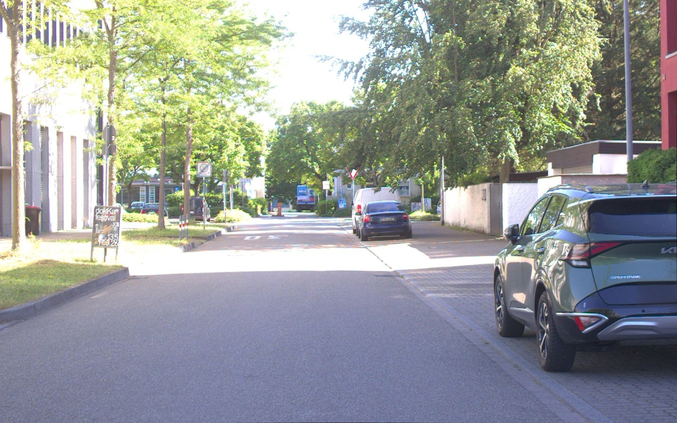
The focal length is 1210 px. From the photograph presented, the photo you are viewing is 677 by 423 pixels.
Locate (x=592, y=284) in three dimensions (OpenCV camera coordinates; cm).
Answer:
(208, 62, 981)

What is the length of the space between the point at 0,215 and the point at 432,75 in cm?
1472

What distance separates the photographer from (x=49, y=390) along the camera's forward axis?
954cm

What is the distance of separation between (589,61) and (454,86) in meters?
4.90

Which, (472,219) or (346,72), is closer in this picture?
(346,72)

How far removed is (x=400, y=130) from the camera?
4205 cm

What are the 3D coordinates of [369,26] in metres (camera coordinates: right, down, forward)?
(1.17, -6.29, 42.28)

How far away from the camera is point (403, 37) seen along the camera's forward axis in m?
42.3

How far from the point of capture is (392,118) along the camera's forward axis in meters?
40.7

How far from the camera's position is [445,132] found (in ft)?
123

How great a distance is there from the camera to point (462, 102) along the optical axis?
1537 inches

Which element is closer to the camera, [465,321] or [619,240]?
[619,240]

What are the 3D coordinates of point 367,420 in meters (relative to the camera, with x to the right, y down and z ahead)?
(0.22, 1.46, 8.32)

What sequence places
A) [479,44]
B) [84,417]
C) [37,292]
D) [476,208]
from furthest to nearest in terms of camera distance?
[476,208] > [479,44] > [37,292] > [84,417]

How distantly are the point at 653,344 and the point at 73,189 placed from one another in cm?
4408

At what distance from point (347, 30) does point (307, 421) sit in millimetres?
33401

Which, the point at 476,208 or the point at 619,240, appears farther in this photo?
the point at 476,208

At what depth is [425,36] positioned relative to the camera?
133ft

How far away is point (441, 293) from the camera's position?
64.5 ft

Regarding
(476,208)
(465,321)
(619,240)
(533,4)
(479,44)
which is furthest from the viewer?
(476,208)

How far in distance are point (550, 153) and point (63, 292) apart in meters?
29.5

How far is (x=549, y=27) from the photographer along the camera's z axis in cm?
3935

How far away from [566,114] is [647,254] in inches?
1395
